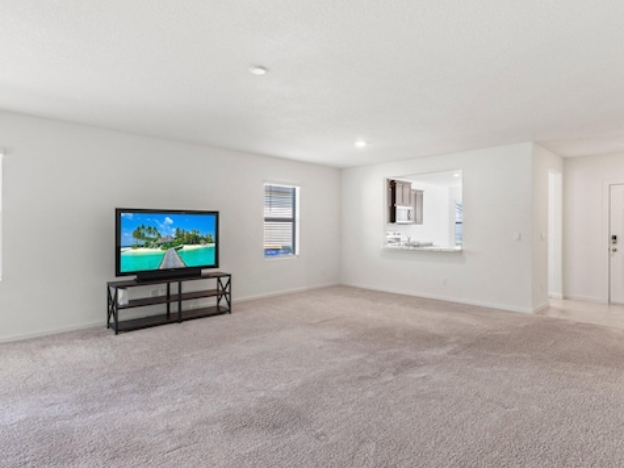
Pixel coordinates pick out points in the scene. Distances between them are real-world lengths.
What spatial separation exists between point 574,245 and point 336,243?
405cm

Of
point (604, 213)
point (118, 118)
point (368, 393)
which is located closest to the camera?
point (368, 393)

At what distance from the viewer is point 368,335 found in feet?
14.3

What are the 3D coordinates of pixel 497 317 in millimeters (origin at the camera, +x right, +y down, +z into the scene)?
(2407, 1082, 5234)

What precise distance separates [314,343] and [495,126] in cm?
324

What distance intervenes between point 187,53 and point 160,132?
95.7 inches

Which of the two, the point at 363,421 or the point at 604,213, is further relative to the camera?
the point at 604,213

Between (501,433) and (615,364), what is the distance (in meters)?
1.92

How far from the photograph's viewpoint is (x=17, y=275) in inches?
161

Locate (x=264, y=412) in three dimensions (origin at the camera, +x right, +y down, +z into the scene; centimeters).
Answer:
(-31, 116, 260)

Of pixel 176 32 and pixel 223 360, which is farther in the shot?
pixel 223 360

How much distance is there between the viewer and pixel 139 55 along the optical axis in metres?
2.68

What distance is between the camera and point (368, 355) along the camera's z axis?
3.71 m

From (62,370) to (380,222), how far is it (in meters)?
5.44

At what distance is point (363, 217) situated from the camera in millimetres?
7601

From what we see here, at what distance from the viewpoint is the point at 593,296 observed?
6.47 meters

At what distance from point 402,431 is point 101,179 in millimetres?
4283

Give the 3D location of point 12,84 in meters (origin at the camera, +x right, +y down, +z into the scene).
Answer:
(-2.51, -1.25, 3.18)

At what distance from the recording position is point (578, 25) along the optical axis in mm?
2306

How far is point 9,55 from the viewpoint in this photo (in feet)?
8.71

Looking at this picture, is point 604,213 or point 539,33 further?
point 604,213

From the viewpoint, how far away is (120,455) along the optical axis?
2.09 metres

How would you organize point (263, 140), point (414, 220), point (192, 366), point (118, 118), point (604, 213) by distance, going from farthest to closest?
1. point (414, 220)
2. point (604, 213)
3. point (263, 140)
4. point (118, 118)
5. point (192, 366)
